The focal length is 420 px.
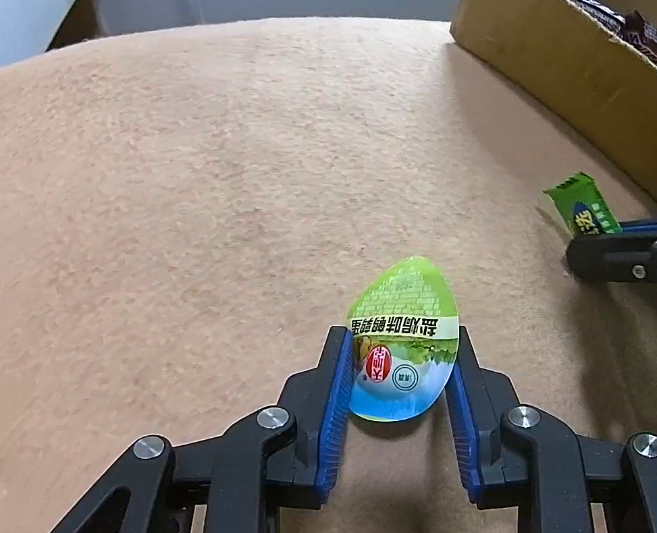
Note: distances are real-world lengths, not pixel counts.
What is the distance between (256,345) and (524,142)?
0.145 metres

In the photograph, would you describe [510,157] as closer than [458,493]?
No

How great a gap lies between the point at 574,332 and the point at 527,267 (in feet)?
0.104

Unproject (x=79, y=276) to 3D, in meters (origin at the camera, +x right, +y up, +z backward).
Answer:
(-0.091, -0.006, -0.131)

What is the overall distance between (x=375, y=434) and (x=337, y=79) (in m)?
0.146

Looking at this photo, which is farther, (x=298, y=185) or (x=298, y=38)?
(x=298, y=38)

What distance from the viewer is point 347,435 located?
119mm

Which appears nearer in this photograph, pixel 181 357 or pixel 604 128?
pixel 181 357

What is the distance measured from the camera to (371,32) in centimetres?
18.9

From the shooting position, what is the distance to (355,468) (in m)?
0.116

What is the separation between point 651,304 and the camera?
14.2 centimetres

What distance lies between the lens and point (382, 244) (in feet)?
0.472

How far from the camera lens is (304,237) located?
0.143 metres

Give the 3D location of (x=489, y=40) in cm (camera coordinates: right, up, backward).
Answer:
(7.7, 11.3, -17.4)

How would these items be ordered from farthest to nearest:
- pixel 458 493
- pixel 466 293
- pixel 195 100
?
pixel 195 100 → pixel 466 293 → pixel 458 493

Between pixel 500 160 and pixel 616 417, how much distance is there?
11.9cm

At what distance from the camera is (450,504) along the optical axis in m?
0.112

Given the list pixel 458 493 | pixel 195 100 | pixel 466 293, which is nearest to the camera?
pixel 458 493

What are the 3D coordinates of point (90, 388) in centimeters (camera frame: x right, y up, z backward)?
(-8.0, -4.1, -11.7)

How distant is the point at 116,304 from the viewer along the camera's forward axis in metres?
0.129

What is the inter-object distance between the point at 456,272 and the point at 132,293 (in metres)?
0.113

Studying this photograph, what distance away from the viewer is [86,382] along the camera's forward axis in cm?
11.8

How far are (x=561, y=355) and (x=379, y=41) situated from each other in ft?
0.554
